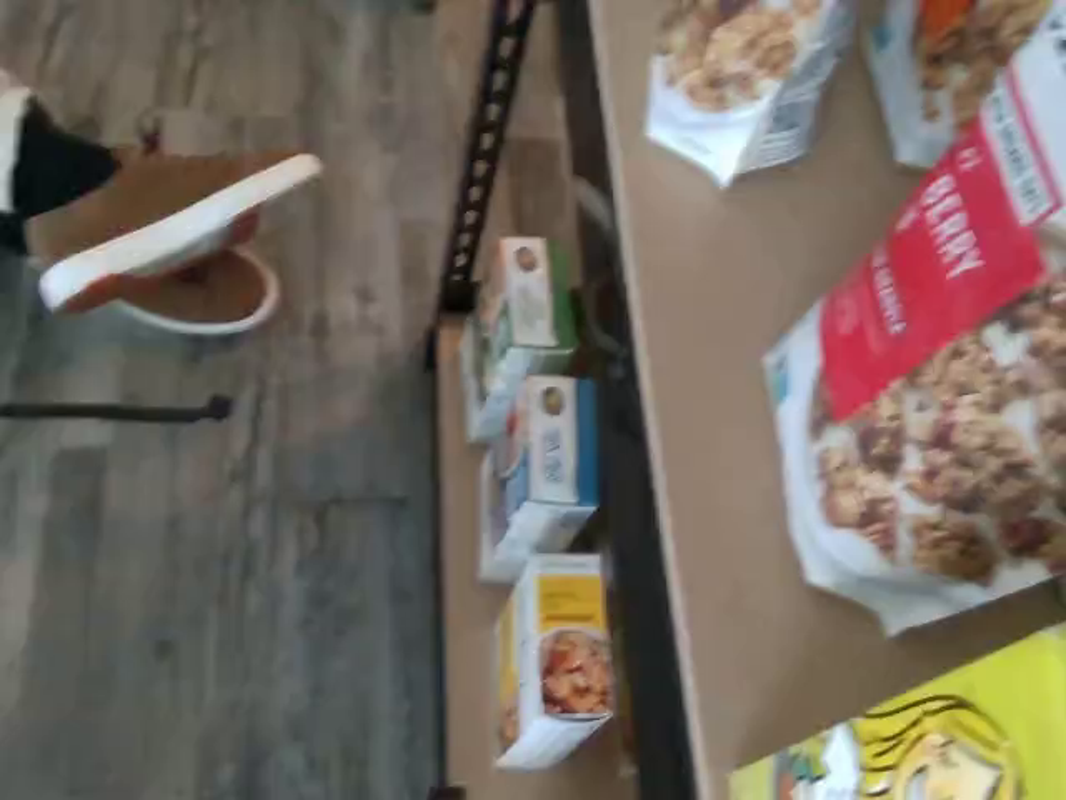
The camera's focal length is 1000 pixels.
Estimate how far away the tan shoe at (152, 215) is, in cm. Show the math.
Real span ≈ 27.6 cm
Edge pixels: (45, 266), (288, 153)
Span in pixels = sqrt((288 - 45)^2 + (266 - 153)^2) = 268 px
Distance from the camera = focal length * real span / span in pixels = 1000 * 27.6 / 268 = 103.0 cm
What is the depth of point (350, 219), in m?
1.33
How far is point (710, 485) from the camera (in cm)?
37.0
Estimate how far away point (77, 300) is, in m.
1.04
